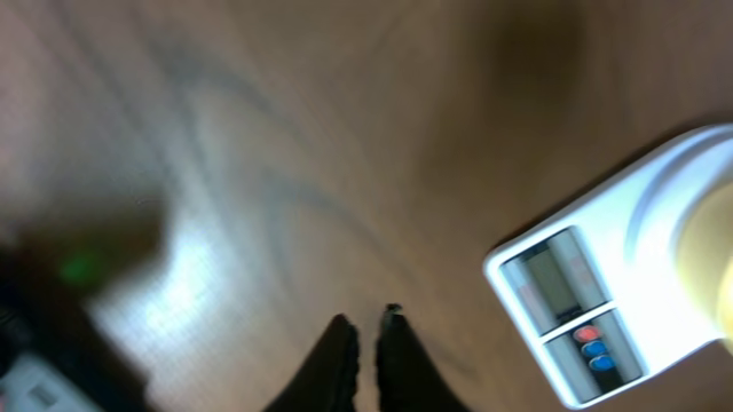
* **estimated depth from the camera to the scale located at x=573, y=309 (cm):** 25.6
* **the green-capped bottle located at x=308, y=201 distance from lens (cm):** green-capped bottle not visible
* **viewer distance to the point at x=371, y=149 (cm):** 23.6
